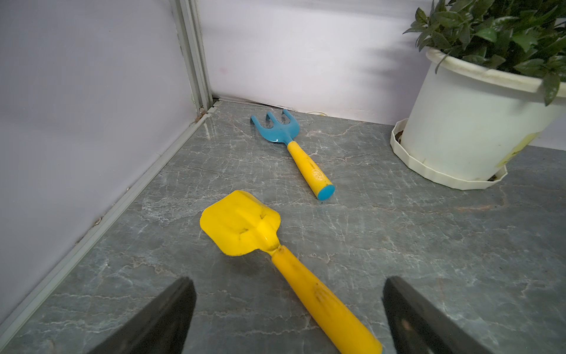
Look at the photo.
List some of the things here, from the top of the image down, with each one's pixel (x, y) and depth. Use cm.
1. white plant pot: [466, 120], 23.2 cm
2. blue garden hand fork: [322, 187], 24.7 cm
3. yellow toy shovel: [239, 223], 20.1 cm

